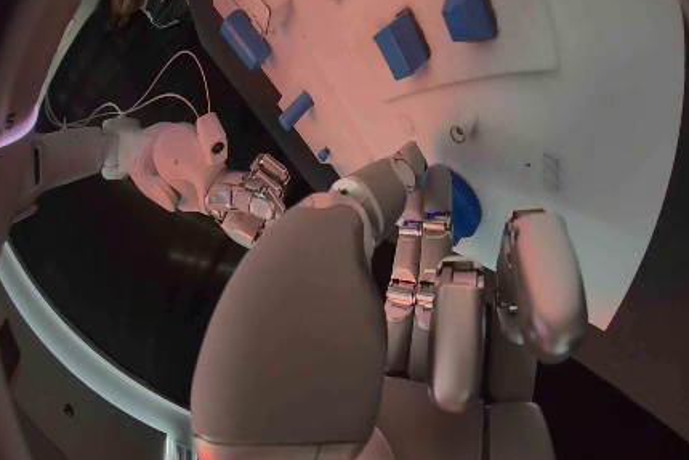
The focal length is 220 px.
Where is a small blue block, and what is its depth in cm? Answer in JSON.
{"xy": [402, 44], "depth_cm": 8.2}
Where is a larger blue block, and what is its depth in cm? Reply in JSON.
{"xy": [239, 32], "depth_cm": 16.9}
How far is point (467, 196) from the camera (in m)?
0.148
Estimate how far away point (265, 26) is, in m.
0.140
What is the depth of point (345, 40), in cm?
12.4
